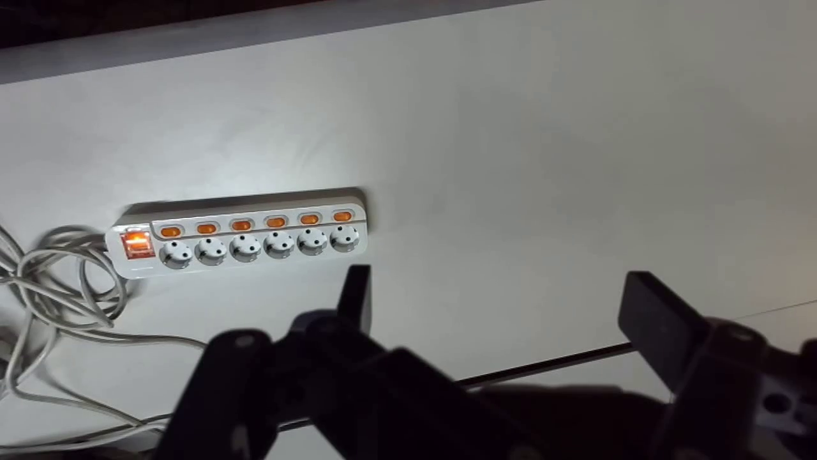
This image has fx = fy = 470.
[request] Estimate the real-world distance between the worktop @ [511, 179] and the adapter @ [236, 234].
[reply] 0.379 m
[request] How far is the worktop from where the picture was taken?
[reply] 0.666 m
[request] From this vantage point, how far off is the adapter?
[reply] 0.592 m
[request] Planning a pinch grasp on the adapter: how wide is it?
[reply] 0.092 m
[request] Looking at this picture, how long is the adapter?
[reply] 0.317 m
